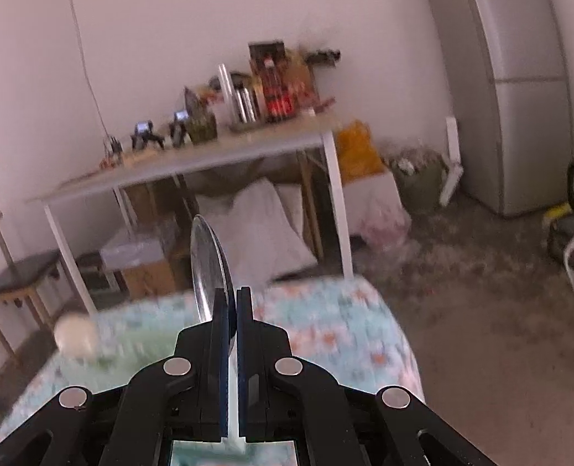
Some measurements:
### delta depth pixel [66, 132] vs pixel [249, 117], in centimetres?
Approx. 54 centimeters.

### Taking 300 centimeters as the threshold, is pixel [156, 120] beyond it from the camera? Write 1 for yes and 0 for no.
0

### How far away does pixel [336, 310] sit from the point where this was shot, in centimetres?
Approx. 47 centimeters.

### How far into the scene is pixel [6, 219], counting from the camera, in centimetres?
Approx. 133 centimeters.

